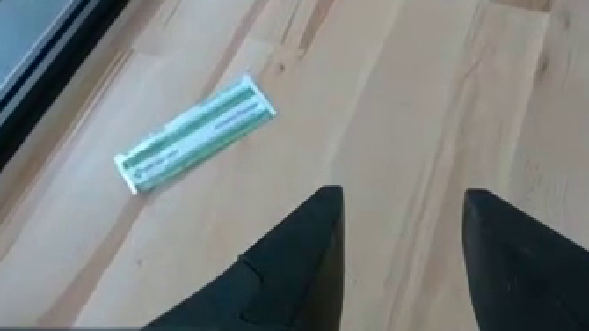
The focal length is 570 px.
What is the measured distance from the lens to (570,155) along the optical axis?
0.915 ft

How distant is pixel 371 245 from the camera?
0.919ft

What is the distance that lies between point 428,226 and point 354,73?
10.5cm

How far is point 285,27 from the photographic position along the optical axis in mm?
363

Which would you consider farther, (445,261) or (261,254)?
(445,261)

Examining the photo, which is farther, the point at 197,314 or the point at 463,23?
the point at 463,23

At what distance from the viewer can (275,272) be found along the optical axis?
0.072 metres

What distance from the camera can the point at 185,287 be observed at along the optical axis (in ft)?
0.955

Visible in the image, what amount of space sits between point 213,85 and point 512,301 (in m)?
0.290

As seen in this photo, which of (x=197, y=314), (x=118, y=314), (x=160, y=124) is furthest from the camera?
(x=160, y=124)

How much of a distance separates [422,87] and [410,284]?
11.4 centimetres

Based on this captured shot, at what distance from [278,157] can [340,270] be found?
0.737 ft

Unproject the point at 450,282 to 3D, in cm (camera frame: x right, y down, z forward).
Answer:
(7.3, 5.4, 26.3)

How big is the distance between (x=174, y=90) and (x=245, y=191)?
0.288 feet

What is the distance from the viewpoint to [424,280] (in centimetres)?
26.6

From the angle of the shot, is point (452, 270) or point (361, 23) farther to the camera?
point (361, 23)

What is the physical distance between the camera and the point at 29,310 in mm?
303

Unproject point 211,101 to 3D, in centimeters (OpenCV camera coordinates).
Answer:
(-4.8, -3.9, 34.4)

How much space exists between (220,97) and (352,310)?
149 millimetres

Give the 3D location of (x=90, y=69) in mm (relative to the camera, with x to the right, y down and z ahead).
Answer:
(-129, -62, 378)

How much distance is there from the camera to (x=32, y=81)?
1.182 ft

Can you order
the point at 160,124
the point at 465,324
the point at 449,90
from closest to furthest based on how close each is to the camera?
1. the point at 465,324
2. the point at 449,90
3. the point at 160,124

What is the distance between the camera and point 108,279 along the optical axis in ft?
0.993
